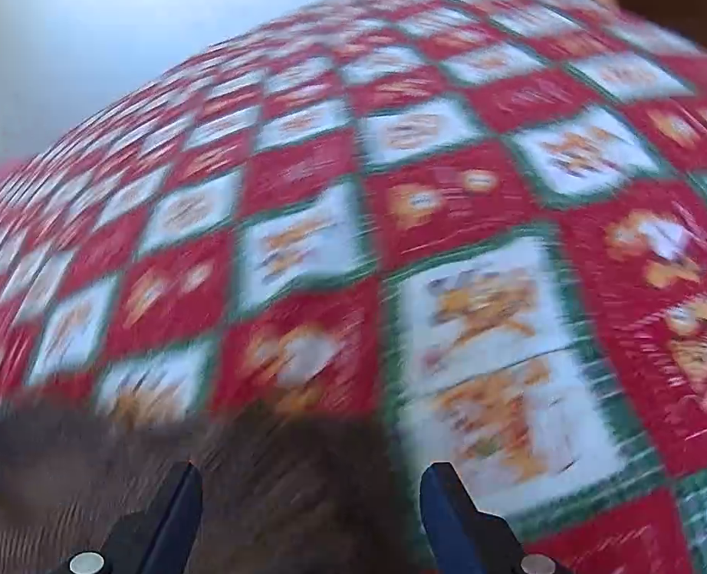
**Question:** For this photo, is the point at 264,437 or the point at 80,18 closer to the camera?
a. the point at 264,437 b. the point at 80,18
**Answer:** a

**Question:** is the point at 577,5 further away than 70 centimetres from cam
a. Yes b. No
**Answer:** b

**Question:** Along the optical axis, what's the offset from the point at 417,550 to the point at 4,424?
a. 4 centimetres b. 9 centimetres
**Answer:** b

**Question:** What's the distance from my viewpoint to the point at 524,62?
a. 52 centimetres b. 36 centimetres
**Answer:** b

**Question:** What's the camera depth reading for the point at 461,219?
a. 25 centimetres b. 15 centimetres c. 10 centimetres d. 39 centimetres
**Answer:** a

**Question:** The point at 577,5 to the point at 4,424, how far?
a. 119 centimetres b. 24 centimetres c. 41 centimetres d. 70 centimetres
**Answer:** d

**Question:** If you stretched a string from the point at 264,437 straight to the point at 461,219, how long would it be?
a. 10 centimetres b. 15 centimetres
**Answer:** b

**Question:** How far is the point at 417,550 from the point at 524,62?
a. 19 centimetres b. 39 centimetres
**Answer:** b

